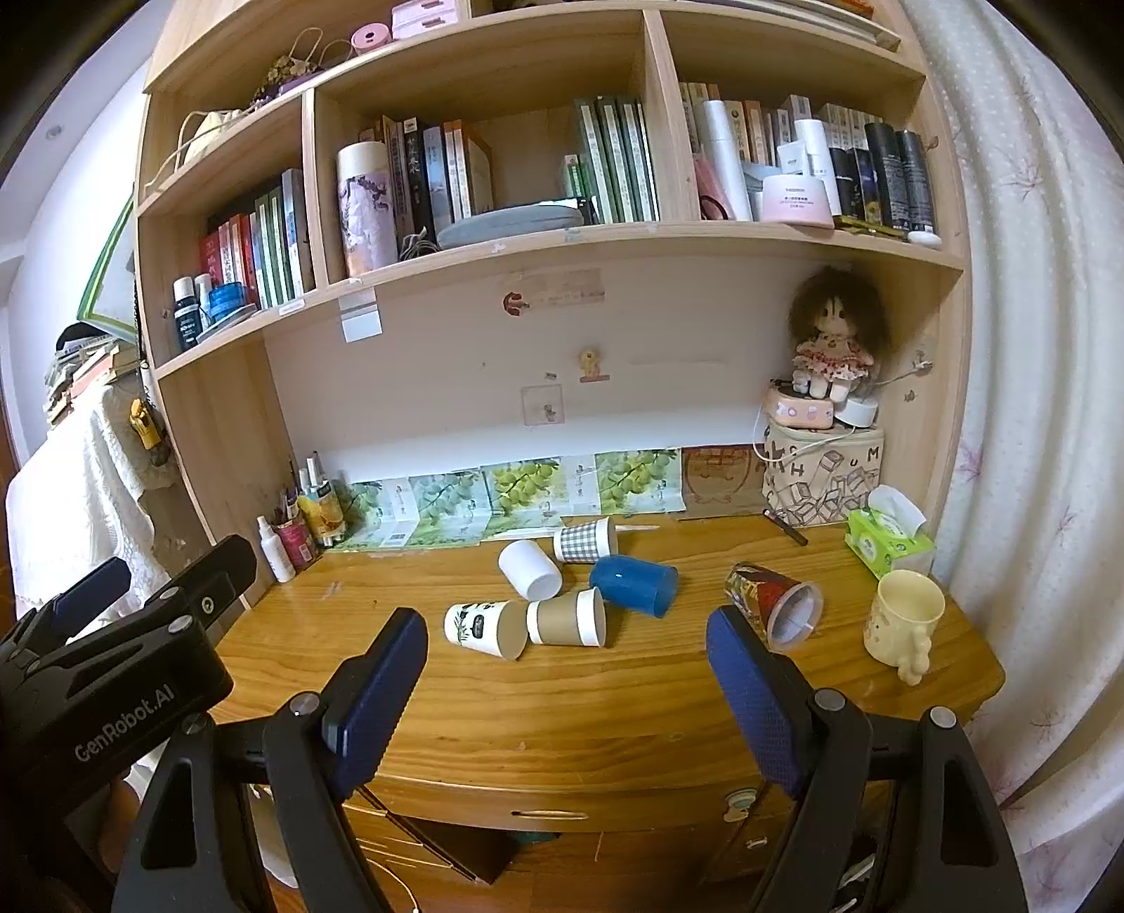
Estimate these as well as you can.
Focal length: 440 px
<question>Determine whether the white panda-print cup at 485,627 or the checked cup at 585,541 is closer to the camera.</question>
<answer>the white panda-print cup</answer>
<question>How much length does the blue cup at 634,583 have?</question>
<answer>approximately 11.4 cm</answer>
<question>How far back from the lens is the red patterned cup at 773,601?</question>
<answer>approximately 42.3 cm</answer>
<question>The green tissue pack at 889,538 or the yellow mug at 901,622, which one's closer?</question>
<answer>the yellow mug</answer>
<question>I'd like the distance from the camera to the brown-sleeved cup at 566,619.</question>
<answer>approximately 47.5 cm</answer>
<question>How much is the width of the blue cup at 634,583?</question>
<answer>approximately 6.5 cm</answer>
